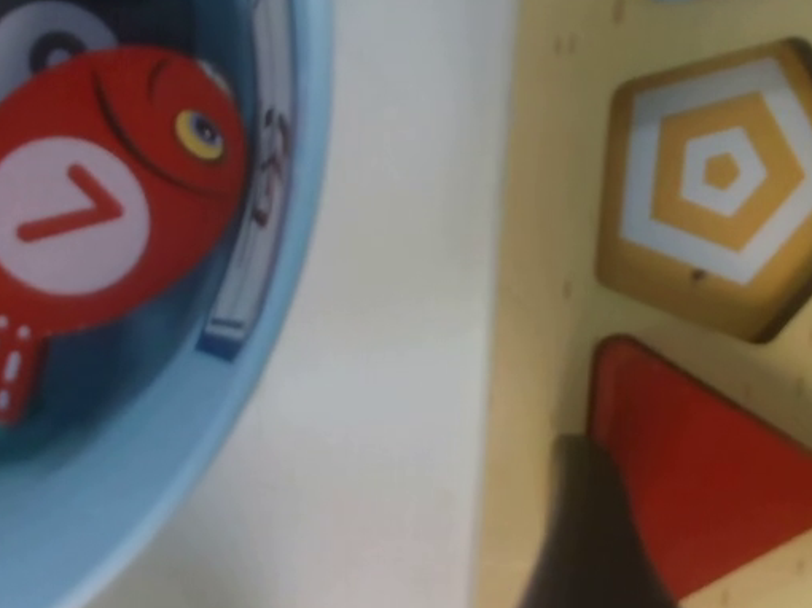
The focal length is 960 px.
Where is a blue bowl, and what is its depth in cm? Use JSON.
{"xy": [40, 518], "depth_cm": 9.5}
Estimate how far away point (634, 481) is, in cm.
12.2
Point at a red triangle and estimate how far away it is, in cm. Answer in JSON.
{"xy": [723, 486], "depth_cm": 12.2}
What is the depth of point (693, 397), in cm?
12.1
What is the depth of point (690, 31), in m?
0.119
